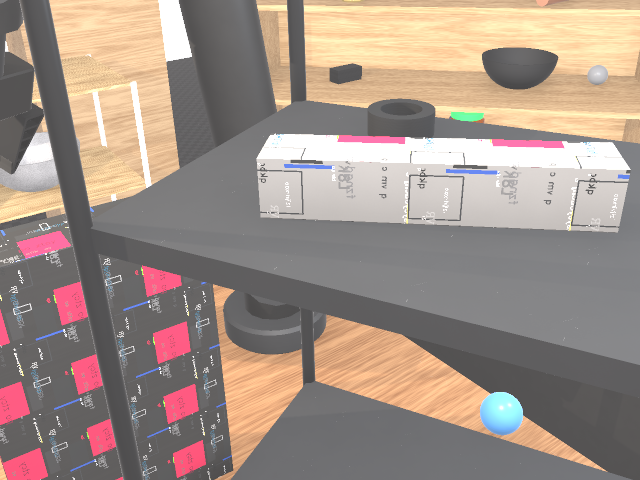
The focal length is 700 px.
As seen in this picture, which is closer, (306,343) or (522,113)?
(306,343)

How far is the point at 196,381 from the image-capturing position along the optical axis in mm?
606

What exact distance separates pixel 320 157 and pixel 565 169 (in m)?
0.132

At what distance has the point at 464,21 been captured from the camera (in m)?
1.603

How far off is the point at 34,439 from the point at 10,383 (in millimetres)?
58

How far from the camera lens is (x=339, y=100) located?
1.472 m

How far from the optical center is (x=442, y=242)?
380 mm

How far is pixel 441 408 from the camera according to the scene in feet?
2.452

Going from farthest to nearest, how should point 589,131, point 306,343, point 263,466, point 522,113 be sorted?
point 589,131
point 522,113
point 306,343
point 263,466

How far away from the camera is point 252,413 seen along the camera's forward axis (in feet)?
2.450

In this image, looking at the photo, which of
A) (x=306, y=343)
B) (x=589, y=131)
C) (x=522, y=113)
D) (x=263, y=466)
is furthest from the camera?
(x=589, y=131)

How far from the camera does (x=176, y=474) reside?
0.635 m

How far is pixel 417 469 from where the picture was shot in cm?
65.1

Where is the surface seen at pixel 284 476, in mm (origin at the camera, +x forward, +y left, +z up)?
(647, 33, -220)

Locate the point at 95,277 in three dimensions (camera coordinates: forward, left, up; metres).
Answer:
(0.417, 0.135, -0.023)

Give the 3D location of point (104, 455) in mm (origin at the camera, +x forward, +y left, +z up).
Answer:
(581, 180, -180)

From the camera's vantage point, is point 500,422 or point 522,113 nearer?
point 500,422

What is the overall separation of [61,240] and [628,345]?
1.246 ft

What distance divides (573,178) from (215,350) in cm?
34.8

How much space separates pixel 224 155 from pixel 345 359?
0.394 meters

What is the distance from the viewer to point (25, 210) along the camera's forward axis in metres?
1.354

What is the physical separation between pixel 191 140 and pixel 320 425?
3014mm
